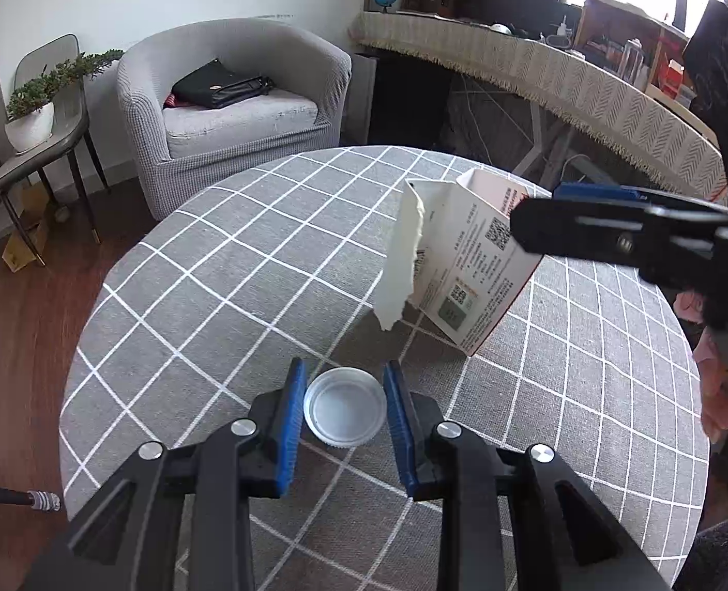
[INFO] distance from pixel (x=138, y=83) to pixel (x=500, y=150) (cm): 144.0
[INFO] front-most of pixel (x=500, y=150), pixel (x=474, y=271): pixel (x=474, y=271)
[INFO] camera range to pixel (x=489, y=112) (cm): 124.8
